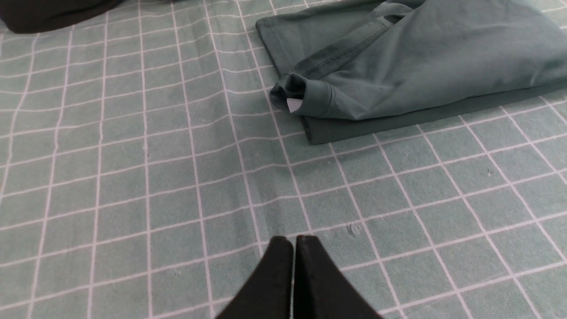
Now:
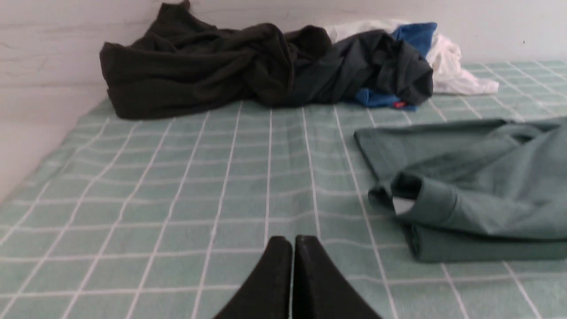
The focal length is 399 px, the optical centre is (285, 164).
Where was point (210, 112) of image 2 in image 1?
[108, 14]
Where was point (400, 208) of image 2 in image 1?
[292, 107]
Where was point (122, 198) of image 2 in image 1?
[51, 127]
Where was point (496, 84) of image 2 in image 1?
out of view
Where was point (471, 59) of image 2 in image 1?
out of view
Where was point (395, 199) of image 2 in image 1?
[288, 100]
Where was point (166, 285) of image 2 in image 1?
[118, 199]
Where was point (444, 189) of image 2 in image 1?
[322, 88]
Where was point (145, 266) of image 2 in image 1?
[95, 186]
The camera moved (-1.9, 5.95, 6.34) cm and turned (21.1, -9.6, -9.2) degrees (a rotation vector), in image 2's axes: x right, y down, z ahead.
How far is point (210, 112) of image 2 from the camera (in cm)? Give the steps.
Match in image 1: (108, 14)
Lens distortion: small
With the camera's turn undone = (108, 14) rotated by (-21.1, 9.6, 9.2) degrees = (204, 153)
Parallax in y = 153 − 112 = 41 px
Pixels from centre = 153 − 164 = -11 px
Depth = (focal length × move down − pixels from centre × move ahead) ÷ parallax = (399 × 5.95 − (-11) × 6.34) ÷ 41 = (2374.05 − (-69.74)) ÷ 41 = 2443.79 ÷ 41 = 59.6 cm
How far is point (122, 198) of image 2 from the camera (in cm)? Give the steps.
Match in image 1: (51, 127)
Lens distortion: small
With the camera's turn undone = (51, 127) rotated by (-21.1, 9.6, 9.2) degrees = (127, 243)
Parallax in y = 243 − 198 = 45 px
Pixels from centre = 243 − 164 = 79 px
Depth = (focal length × move down − pixels from centre × move ahead) ÷ parallax = (399 × 5.95 − 79 × 6.34) ÷ 45 = (2374.05 − 500.86) ÷ 45 = 1873.19 ÷ 45 = 41.6 cm
